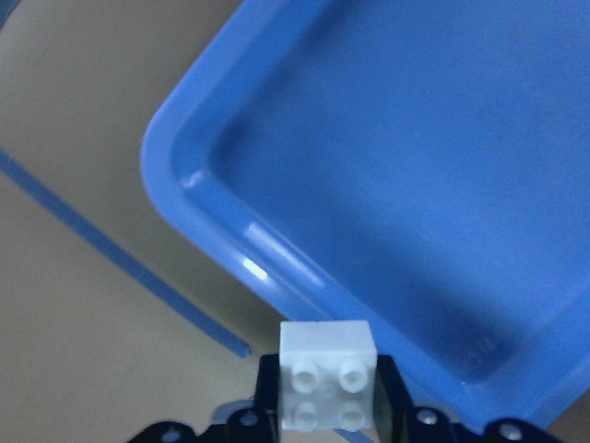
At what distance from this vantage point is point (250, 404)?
0.117 m

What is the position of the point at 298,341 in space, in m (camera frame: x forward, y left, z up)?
(0.140, 0.000, -0.039)

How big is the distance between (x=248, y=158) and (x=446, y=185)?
109mm

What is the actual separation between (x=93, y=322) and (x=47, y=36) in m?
0.161

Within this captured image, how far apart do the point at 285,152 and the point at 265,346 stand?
0.384 feet

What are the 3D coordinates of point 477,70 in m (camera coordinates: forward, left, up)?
(0.222, -0.094, 0.079)

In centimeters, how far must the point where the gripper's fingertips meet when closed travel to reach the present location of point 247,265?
7.2

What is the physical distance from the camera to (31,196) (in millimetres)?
240

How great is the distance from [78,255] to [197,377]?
0.334ft

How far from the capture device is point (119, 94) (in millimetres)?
228

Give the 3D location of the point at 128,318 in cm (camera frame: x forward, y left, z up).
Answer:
(25.6, 10.1, -5.7)

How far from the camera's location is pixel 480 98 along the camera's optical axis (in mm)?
225

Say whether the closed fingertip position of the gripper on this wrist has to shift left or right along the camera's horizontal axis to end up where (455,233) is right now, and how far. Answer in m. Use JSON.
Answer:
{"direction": "right", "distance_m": 0.077}

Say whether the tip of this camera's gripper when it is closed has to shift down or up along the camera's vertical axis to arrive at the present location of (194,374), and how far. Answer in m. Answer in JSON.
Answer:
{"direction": "down", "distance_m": 0.036}

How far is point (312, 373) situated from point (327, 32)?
6.31 inches

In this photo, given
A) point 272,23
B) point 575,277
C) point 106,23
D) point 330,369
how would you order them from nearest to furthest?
point 330,369 < point 272,23 < point 106,23 < point 575,277

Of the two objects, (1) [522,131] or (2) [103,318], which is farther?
(2) [103,318]

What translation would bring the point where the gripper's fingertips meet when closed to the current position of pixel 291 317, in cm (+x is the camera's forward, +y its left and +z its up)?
(5.6, 1.5, 1.0)

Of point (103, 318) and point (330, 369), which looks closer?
point (330, 369)

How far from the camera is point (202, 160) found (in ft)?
0.730

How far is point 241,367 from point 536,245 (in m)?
0.187

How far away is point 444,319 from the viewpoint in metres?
0.251

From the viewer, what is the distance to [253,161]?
228 millimetres

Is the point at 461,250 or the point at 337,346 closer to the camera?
the point at 337,346

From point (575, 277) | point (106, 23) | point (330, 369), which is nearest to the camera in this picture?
point (330, 369)

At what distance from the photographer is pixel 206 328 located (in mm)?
257

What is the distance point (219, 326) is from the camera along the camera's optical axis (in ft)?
0.840
